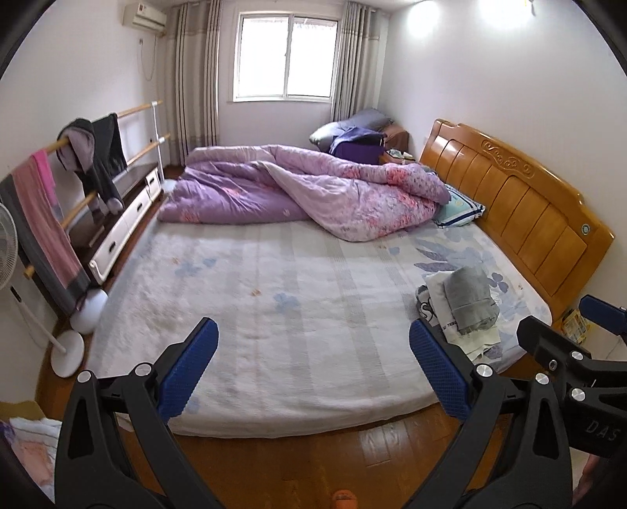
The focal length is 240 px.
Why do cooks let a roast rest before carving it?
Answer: So it keeps more of its juices
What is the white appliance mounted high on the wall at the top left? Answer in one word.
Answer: Airconditioner
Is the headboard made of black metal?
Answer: No, the headboard is brown and looks like wood.
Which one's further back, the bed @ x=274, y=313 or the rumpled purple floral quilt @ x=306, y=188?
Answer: the rumpled purple floral quilt
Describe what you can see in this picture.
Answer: A bedroom with a large bed, a rumpled floral quilt and folded cloths on it, clothes hanging on a rail to the left, and black gripper jaws with blue pads in the foreground.
